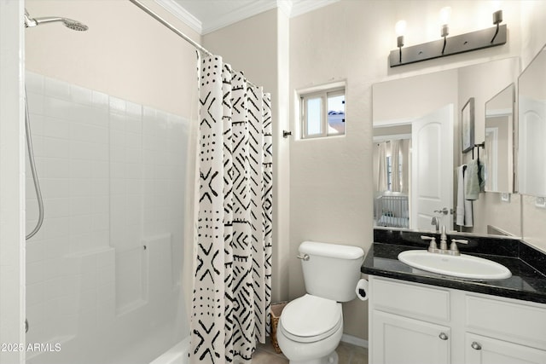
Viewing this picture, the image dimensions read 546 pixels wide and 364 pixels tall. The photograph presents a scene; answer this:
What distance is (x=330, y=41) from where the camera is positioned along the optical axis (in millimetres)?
2010

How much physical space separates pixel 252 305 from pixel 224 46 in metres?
2.22

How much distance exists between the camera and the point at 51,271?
1401mm

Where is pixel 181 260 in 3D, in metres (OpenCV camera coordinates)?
(-0.79, 0.68, 2.15)

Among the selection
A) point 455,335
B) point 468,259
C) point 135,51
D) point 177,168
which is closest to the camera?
point 455,335

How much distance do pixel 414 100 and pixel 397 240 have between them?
0.98m

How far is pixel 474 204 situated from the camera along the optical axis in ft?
5.13

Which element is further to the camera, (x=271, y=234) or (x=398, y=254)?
(x=271, y=234)

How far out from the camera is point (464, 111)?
157 cm

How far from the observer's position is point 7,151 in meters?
0.50

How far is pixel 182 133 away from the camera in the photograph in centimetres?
222

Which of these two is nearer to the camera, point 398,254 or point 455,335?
point 455,335

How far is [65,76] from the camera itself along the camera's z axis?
147 centimetres

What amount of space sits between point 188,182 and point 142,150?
2.65 feet

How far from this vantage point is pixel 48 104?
1403 millimetres

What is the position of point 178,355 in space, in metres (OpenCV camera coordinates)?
(-0.49, 0.90, 1.29)

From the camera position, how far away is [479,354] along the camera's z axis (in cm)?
111

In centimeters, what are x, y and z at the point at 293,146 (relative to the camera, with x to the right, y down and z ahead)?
(18, -31, 218)

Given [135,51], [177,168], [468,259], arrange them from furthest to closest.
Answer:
[177,168] → [135,51] → [468,259]

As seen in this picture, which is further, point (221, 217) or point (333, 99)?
point (333, 99)

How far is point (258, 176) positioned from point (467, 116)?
140 cm

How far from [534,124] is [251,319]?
1.92 m

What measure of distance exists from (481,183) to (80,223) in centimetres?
248
